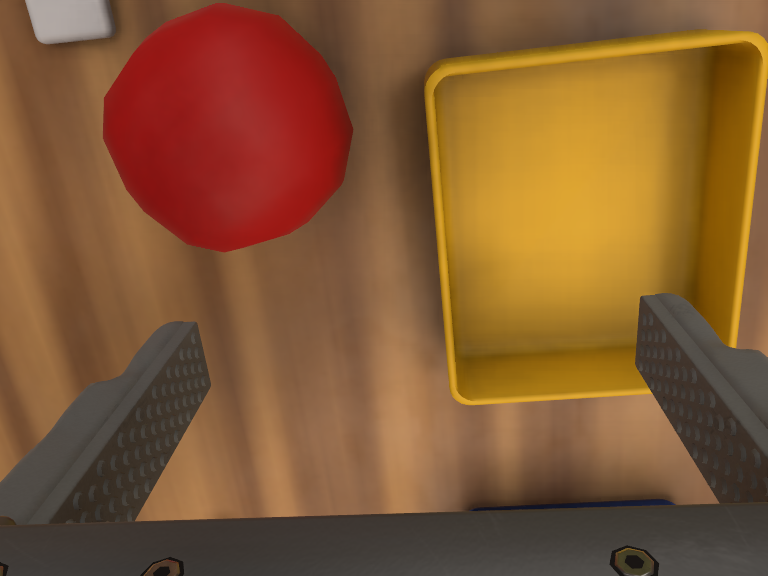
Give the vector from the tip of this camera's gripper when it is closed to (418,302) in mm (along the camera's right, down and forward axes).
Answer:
(6, -8, 97)

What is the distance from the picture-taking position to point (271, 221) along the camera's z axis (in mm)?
186

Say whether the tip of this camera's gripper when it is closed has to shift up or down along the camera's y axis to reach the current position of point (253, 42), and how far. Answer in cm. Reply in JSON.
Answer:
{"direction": "up", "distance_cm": 8.0}

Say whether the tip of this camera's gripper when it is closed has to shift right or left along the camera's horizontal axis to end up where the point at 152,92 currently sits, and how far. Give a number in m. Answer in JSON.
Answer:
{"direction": "left", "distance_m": 0.069}

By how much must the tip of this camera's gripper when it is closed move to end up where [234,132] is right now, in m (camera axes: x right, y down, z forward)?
(-0.047, -0.055, 0.004)

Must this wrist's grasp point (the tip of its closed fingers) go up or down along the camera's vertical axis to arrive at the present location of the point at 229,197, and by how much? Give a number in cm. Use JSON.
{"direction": "up", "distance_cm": 3.9}

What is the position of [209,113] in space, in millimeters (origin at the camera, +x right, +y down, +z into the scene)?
(-46, -46, 166)

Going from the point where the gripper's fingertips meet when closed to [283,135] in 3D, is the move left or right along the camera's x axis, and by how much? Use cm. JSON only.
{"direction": "left", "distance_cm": 3.5}

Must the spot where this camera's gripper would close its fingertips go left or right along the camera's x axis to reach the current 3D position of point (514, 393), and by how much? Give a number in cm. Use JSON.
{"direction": "right", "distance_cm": 4.0}

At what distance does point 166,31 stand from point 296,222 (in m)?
0.063

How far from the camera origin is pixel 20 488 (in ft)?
0.345

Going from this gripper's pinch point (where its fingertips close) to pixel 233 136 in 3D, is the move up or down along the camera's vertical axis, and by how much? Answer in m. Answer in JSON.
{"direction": "up", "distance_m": 0.054}

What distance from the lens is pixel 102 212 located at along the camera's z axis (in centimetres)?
25.3

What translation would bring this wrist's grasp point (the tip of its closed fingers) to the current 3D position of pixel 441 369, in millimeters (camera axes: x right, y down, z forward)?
(17, 21, 109)

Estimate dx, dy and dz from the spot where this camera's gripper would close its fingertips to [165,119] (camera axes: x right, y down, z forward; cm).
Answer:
(-6.6, -5.8, 0.4)

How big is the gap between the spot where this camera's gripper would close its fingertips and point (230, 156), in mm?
70

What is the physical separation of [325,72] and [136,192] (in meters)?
0.066

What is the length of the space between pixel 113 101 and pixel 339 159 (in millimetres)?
65

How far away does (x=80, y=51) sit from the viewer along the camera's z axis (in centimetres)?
22.9

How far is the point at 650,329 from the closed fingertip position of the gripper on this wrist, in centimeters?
5.7
